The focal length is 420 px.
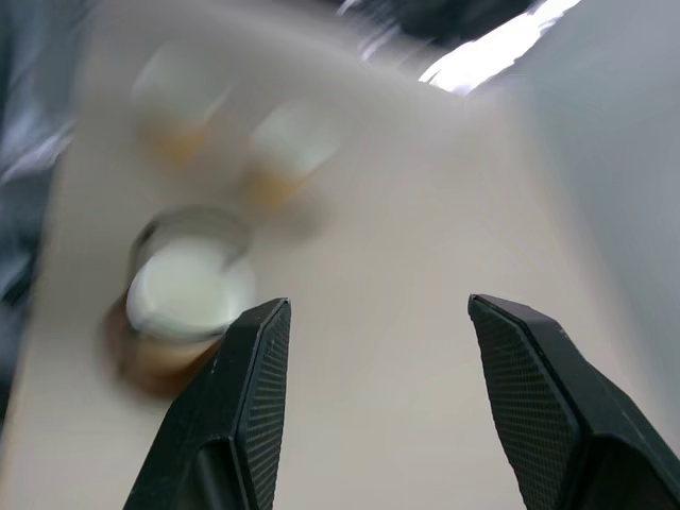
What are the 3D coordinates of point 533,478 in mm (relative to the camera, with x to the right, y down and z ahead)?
(35, 39, 73)

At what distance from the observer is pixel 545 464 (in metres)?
0.07

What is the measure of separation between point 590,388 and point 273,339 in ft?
0.18

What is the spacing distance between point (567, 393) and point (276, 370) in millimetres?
51

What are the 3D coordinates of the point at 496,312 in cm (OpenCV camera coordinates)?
(3.4, 1.2, 9.0)

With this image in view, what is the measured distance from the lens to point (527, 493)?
0.249 ft

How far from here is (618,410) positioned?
0.06 meters

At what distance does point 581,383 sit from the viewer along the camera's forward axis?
0.07 m

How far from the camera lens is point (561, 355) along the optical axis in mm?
71

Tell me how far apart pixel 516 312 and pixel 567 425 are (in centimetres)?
2.6

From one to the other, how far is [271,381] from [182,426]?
19mm

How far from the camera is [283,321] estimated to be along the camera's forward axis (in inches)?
3.69

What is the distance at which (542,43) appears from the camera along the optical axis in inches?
38.54

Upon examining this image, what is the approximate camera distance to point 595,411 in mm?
61

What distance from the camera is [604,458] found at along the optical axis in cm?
6.0

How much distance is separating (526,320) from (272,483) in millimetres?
57

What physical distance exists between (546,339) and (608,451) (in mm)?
20

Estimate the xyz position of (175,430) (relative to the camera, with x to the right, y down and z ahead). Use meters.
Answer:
(-0.024, 0.026, 0.063)
